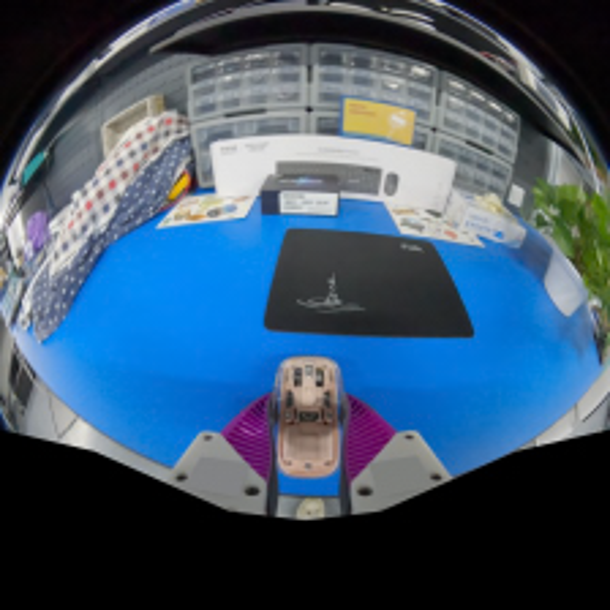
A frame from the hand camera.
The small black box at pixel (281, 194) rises 57 mm from the table.
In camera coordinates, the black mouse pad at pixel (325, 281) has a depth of 303 mm.
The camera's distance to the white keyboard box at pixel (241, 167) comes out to 438 mm.
